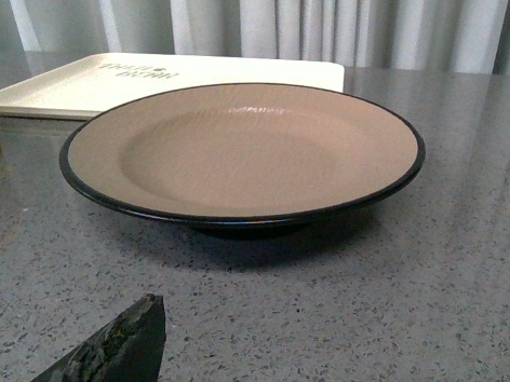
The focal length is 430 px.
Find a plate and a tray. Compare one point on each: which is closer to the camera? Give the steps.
Plate: pixel (233, 157), depth ≈ 31.5 cm
Tray: pixel (98, 82), depth ≈ 57.1 cm
Comparison: 31.5 < 57.1
Closer to the camera: plate
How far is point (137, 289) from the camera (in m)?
0.217
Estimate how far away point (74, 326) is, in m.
0.195
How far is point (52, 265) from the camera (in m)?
0.233
